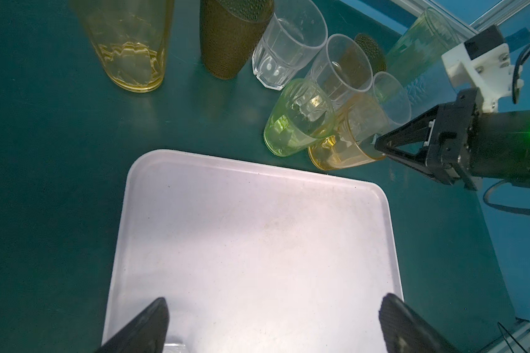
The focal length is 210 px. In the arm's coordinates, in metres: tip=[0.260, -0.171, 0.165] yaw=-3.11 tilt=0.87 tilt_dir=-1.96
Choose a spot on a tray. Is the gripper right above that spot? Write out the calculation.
Tray: pixel (262, 246)
Where the gripper would land: (209, 277)
Error right in the picture ≈ 0.061 m
Error up in the picture ≈ 0.030 m
Picture right, in the arm's axes = (cos(yaw), sin(yaw)) = (cos(-3.11), sin(-3.11)) = (-1.000, -0.032)
Picture up, in the arm's axes = (-sin(yaw), cos(yaw)) = (0.032, -1.000)
Move = error right * picture right + error up * picture up = 0.061 * (-1.000, -0.032) + 0.030 * (0.032, -1.000) = (-0.060, -0.032) m
Target = tip + move = (0.260, -0.171) + (-0.060, -0.032) = (0.200, -0.203) m
Length of the move = sqrt((-0.060)^2 + (-0.032)^2) = 0.068 m
Lined up (within 0.02 m)? 0.068 >= 0.02, so no
